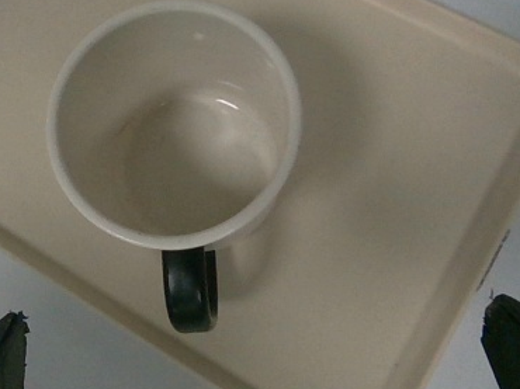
Assuming x increases rightward, does the mug have a larger x-coordinate than the image's centre pixel?
No
Does hugging the left side of the frame give more or less clearance from the mug than hugging the right side?
Less
